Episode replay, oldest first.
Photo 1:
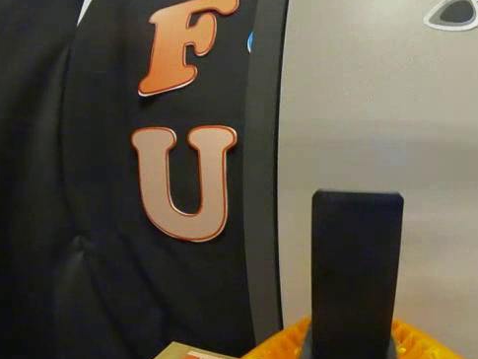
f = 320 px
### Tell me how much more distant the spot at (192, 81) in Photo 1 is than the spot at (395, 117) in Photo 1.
Roughly 59.4 cm.

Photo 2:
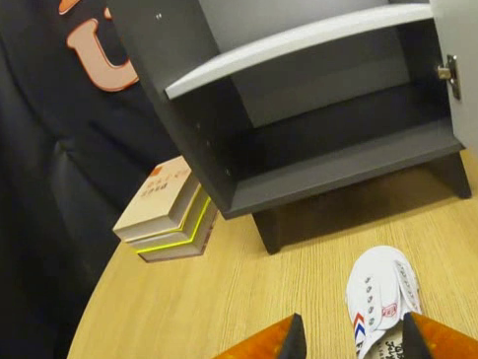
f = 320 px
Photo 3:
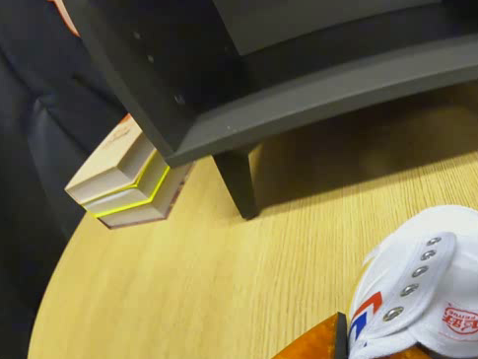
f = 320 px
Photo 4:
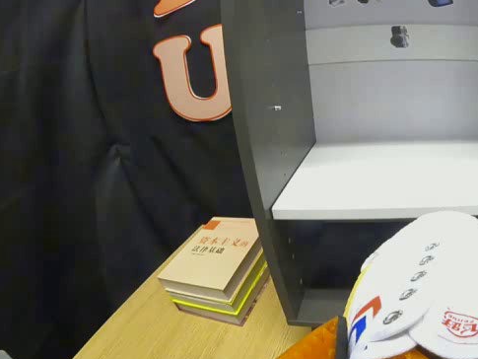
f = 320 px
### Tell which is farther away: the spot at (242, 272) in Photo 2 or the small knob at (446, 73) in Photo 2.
The spot at (242, 272) in Photo 2.

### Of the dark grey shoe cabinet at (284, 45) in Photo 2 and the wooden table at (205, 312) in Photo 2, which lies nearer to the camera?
The dark grey shoe cabinet.

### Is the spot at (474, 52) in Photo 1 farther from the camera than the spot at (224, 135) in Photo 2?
No.

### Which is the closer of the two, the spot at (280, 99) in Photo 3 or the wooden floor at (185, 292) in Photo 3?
The spot at (280, 99) in Photo 3.

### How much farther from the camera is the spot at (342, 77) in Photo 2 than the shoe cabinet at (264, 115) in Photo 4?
21.2 cm.

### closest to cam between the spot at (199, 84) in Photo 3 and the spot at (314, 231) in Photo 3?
The spot at (314, 231) in Photo 3.

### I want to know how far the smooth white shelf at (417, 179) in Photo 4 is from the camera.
Roughly 34.5 cm.

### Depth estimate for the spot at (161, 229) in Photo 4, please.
Roughly 100.1 cm.

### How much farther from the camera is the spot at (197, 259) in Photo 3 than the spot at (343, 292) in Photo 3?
Roughly 11.6 cm.

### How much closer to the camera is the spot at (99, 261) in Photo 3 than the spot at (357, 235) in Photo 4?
7.9 cm.

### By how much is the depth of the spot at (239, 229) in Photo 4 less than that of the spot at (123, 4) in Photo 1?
16.7 cm.

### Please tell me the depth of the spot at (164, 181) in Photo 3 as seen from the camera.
Roughly 44.5 cm.

